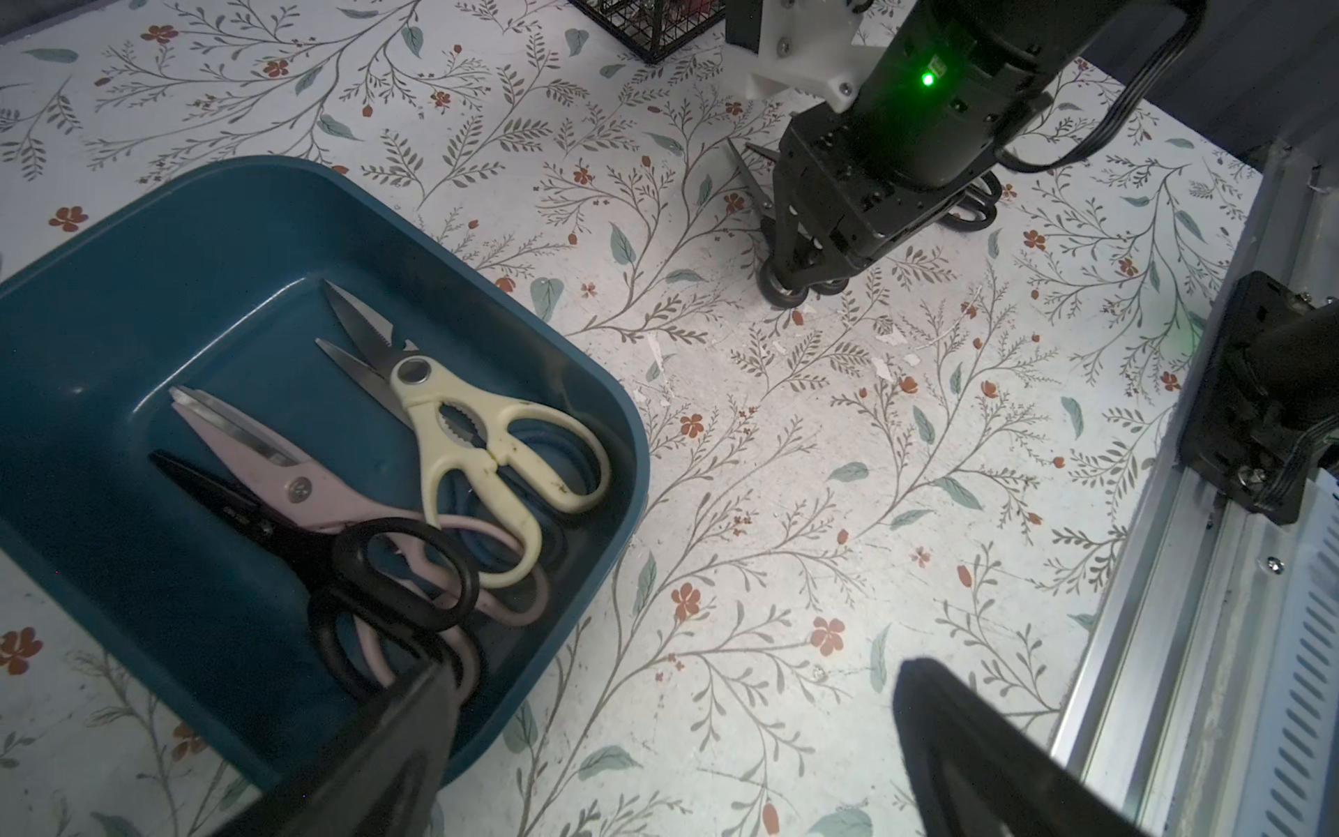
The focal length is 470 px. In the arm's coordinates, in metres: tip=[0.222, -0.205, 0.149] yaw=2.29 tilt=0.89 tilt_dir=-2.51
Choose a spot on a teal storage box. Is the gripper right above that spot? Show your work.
Teal storage box: pixel (217, 182)
Going straight down, the gripper lands at: (636, 657)
Error right in the picture ≈ -0.196 m
Error up in the picture ≈ 0.181 m
Picture right, in the arm's axes = (cos(yaw), sin(yaw)) = (cos(2.29), sin(2.29)) = (-0.659, 0.752)
Picture up, in the arm's axes = (-sin(yaw), cos(yaw)) = (-0.752, -0.659)
Move = error right × picture right + error up × picture up = -0.196 × (-0.659, 0.752) + 0.181 × (-0.752, -0.659) = (-0.007, -0.267) m
New position = tip + move = (0.222, -0.205) + (-0.007, -0.267) = (0.215, -0.472) m
Distance to move = √((-0.007)² + (-0.267)²) = 0.267 m
Lined up (within 0.02 m)? 0.267 ≥ 0.02, so no
